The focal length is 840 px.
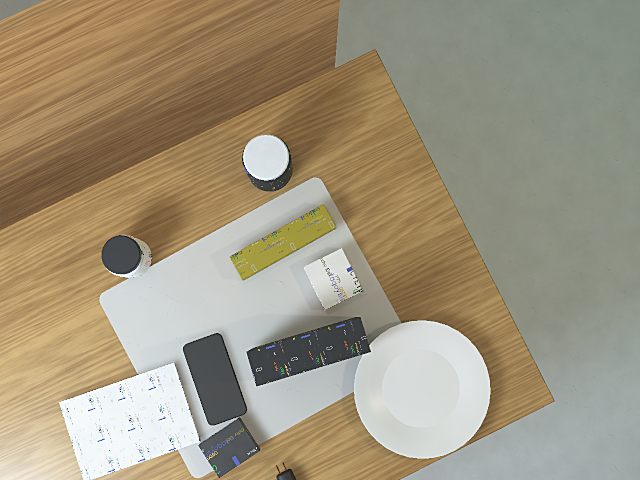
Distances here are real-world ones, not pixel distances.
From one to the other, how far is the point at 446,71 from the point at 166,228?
4.019ft

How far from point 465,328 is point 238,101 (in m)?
0.900

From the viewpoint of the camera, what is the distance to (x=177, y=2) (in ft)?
4.603

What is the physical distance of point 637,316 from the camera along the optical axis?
95.73 inches

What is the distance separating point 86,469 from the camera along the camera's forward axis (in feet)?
4.995

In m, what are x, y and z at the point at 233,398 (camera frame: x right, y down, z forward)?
(-0.157, 0.289, 1.538)

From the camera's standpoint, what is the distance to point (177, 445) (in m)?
1.527

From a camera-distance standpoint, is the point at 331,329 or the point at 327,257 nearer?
the point at 331,329

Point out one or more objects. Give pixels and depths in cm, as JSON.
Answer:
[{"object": "box", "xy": [283, 242], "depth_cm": 153.5}, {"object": "book", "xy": [129, 422], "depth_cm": 153.0}]

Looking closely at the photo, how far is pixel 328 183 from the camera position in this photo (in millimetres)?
1583

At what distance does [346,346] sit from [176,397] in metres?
0.353

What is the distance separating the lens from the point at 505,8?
2508 mm

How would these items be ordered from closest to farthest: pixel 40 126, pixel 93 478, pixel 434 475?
pixel 93 478 < pixel 40 126 < pixel 434 475

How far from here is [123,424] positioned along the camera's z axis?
153.0 centimetres

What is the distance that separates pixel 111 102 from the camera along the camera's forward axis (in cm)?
170.6

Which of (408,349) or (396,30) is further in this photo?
(396,30)

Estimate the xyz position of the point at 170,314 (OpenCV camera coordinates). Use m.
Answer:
(-0.276, 0.137, 1.558)

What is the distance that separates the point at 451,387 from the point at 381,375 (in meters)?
0.130
